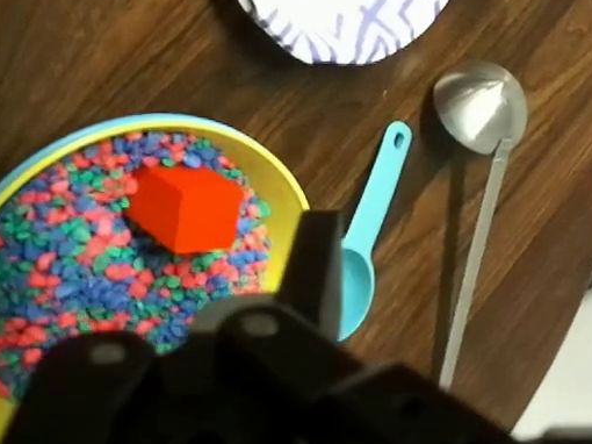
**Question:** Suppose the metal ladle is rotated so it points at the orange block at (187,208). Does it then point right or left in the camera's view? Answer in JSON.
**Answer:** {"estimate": "left"}

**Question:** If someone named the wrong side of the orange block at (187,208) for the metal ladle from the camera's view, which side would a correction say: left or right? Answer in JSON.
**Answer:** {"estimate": "right"}

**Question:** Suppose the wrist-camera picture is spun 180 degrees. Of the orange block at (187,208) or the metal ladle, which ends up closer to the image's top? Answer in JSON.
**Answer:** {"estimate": "the orange block"}

